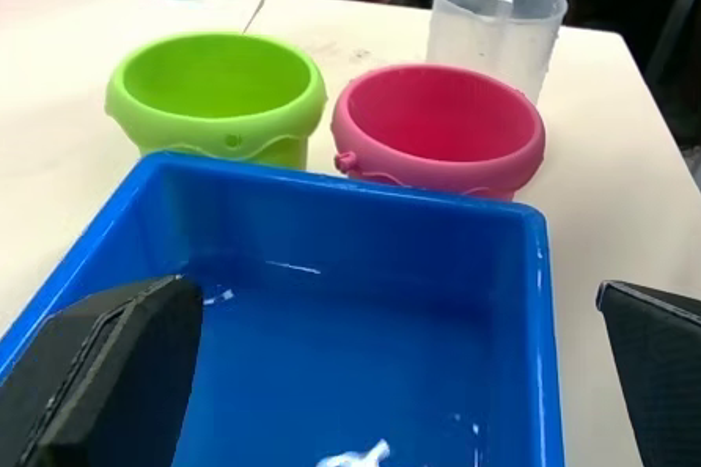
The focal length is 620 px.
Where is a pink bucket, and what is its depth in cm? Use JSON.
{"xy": [489, 126], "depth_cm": 34.3}
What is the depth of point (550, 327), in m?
0.22
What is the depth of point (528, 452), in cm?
18.4
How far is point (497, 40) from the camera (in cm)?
38.8
